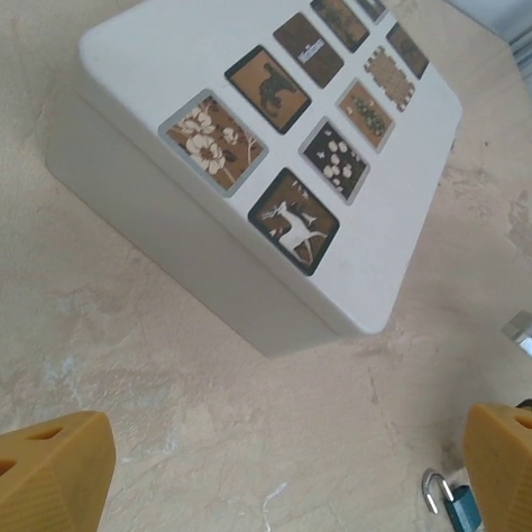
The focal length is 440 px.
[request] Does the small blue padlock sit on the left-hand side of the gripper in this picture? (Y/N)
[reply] N
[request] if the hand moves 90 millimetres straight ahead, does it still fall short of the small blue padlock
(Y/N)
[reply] Y
